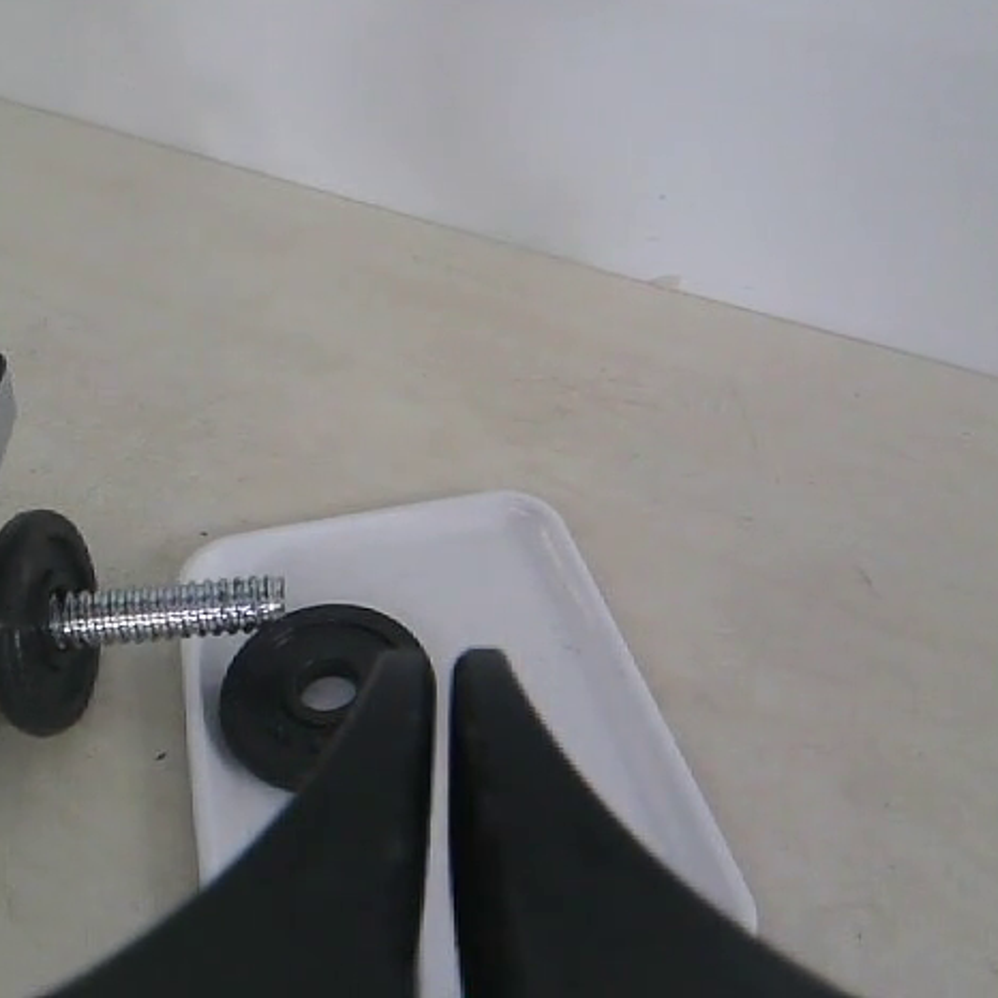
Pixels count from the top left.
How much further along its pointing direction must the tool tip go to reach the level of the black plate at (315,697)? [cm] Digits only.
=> 29.8
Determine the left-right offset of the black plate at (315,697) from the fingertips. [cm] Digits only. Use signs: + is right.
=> -5.8
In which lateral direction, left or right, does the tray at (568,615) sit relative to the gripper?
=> right
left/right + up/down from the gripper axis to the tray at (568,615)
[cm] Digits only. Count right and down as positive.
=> [5.8, 18.6]
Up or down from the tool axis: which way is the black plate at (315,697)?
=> down
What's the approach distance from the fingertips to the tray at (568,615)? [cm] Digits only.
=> 34.5
